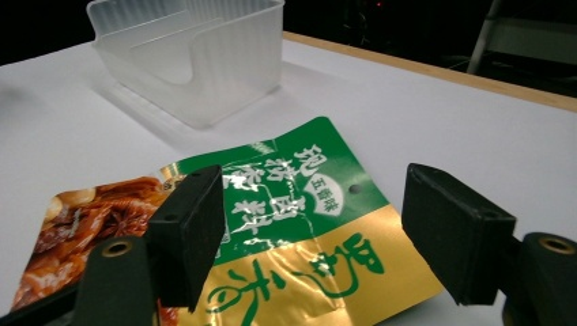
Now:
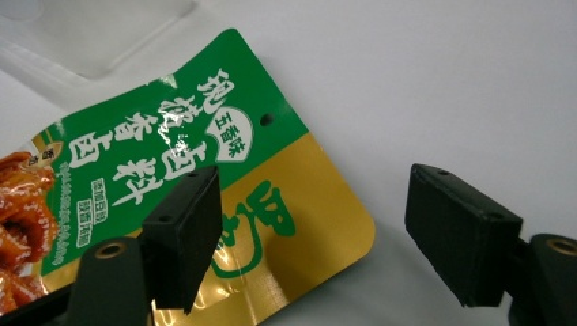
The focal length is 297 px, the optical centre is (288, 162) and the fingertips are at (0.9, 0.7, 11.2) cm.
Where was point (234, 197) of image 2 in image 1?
[332, 241]
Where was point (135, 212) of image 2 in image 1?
[252, 240]
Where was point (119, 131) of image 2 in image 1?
[234, 176]
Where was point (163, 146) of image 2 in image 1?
[271, 193]
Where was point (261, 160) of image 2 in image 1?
[353, 218]
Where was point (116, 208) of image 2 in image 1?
[236, 234]
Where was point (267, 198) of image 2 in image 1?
[360, 246]
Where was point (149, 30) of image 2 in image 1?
[246, 100]
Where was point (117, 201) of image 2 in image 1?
[236, 229]
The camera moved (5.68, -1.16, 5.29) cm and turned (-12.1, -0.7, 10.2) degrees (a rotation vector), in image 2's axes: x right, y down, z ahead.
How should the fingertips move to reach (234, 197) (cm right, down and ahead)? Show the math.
Same point in image 1: (332, 241)
Lens distortion: small
Corrected for the turn = (332, 241) rotated by (12.1, 0.7, -10.2) degrees = (342, 168)
Parallax in x = 342 - 234 = 108 px
Pixels from centre = 342 - 288 = 54 px
Depth = (focal length × move right - pixels from centre × move ahead) / parallax = (297 × 5.68 - 54 × 5.29) / 108 = (1686.96 - 285.66) / 108 = 1401.3 / 108 = 13.0 cm
Right of the camera = (x - centre x) × depth / focal length = (234 - 288) × 13.0 / 297 = -2.4 cm
Down from the camera = (y - centre y) × depth / focal length = (197 - 162) × 13.0 / 297 = 1.5 cm
Offset = (right, down, depth) - fingertips = (-2.4, 1.5, 13.0) - (0.9, 0.7, 11.2) = (-3.3, 0.8, 1.8) cm
Between the fingers? maybe
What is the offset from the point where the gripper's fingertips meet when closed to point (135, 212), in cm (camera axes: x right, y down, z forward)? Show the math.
Same point in image 1: (252, 240)
Lens distortion: small
Corrected for the turn = (252, 240) rotated by (12.1, 0.7, -10.2) degrees = (265, 180)
Parallax in x = 265 - 135 = 130 px
Pixels from centre = 265 - 288 = -23 px
Depth = (focal length × move right - pixels from centre × move ahead) / parallax = (297 × 5.68 - (-23) × 5.29) / 130 = (1686.96 - (-121.67)) / 130 = 1808.63 / 130 = 13.9 cm
Right of the camera = (x - centre x) × depth / focal length = (135 - 288) × 13.9 / 297 = -7.2 cm
Down from the camera = (y - centre y) × depth / focal length = (212 - 162) × 13.9 / 297 = 2.3 cm
Offset = (right, down, depth) - fingertips = (-7.2, 2.3, 13.9) - (0.9, 0.7, 11.2) = (-8.1, 1.6, 2.7) cm
Between the fingers? no
